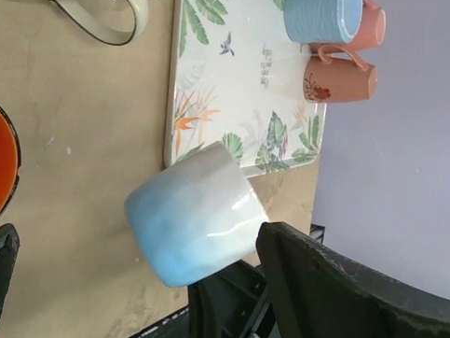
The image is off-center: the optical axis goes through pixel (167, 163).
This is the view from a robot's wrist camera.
**Starting at the gripper's fingertips, how far do you go along each camera axis (x right, y down, z forward) to get to the handle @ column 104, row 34? Answer in cm as x, y, z.**
-4.3, -12.9, 17.4

